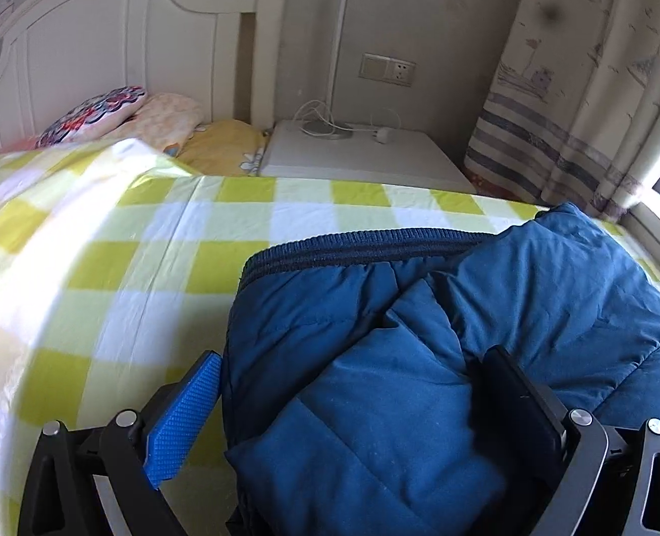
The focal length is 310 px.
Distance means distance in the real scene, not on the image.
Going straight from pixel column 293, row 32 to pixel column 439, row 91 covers 52 cm.
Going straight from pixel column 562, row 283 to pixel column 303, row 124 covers 92 cm.
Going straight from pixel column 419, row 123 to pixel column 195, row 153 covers 73 cm.
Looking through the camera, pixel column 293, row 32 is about 73 cm away.
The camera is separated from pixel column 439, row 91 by 88 cm.
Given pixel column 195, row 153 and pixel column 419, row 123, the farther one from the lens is pixel column 419, row 123.
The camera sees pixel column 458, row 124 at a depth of 96 cm.
